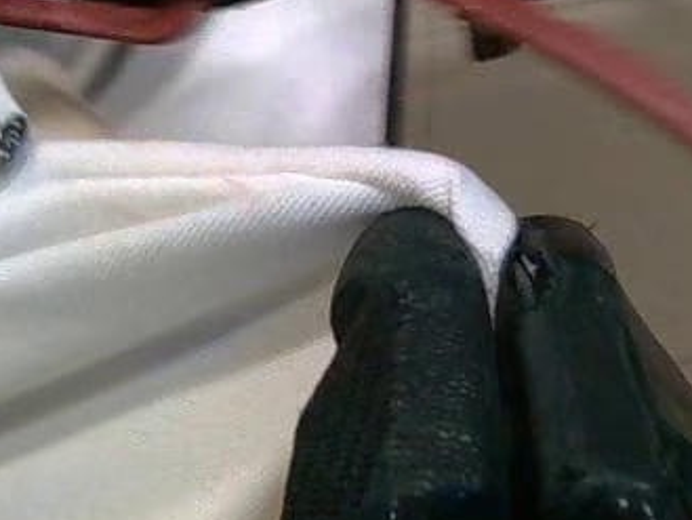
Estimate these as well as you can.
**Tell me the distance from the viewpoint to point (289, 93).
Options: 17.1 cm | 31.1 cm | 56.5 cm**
31.1 cm

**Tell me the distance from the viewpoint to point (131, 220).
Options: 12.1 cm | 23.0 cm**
12.1 cm

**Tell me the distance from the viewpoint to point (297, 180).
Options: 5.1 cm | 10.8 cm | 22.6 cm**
10.8 cm

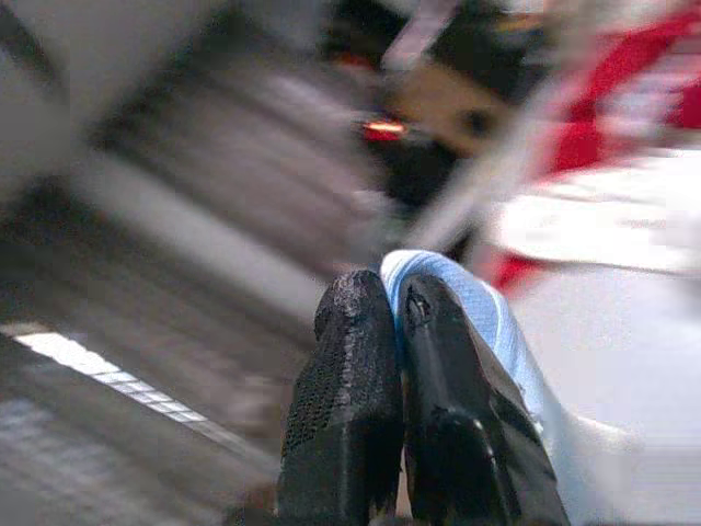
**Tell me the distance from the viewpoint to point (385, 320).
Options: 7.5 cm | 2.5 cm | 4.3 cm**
7.5 cm

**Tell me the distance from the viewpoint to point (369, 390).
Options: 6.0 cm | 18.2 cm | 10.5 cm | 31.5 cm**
6.0 cm

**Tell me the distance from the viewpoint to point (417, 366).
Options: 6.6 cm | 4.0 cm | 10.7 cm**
6.6 cm

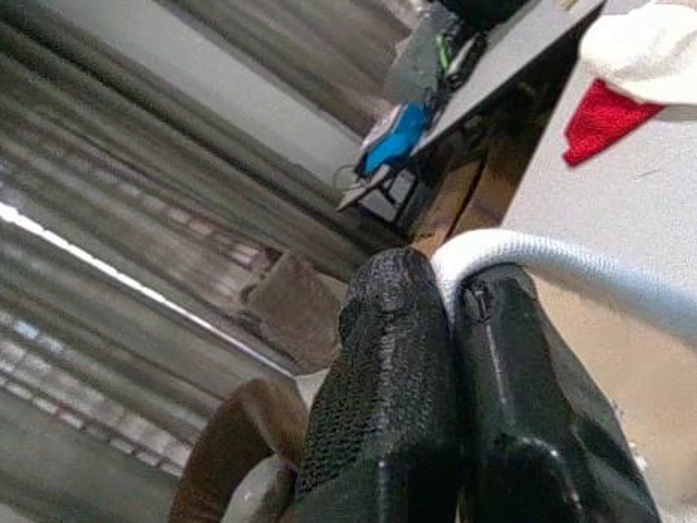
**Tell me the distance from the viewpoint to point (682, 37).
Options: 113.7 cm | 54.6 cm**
54.6 cm

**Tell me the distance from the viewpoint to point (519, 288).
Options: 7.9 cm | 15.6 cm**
7.9 cm

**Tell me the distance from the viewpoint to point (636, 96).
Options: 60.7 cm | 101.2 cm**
60.7 cm

